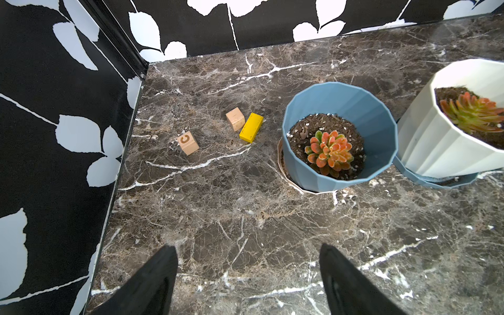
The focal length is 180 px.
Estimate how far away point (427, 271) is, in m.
0.25
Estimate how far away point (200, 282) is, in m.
0.28
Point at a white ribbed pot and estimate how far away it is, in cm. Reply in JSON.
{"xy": [438, 152], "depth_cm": 23.8}
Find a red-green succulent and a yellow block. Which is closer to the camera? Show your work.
Red-green succulent: at (329, 156), depth ≈ 24.1 cm
Yellow block: at (254, 121), depth ≈ 37.0 cm
Comparison: 24.1 < 37.0
Closer to the camera: red-green succulent
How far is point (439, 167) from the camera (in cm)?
25.8
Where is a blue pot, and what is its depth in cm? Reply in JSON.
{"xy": [329, 97], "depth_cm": 26.9}
